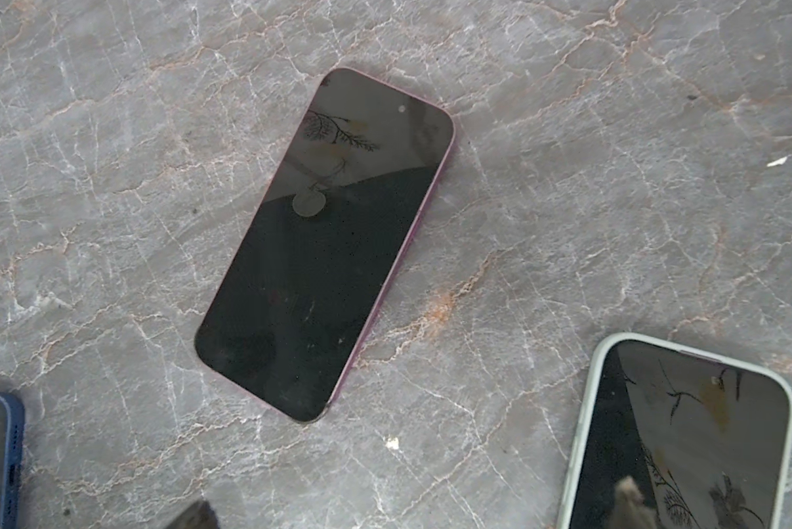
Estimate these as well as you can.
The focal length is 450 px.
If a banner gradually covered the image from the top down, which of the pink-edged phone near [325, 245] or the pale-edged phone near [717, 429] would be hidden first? the pink-edged phone
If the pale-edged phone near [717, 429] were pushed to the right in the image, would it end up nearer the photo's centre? no
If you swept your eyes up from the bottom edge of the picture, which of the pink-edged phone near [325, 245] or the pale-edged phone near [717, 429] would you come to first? the pale-edged phone
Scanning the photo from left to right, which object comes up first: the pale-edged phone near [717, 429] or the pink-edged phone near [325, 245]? the pink-edged phone
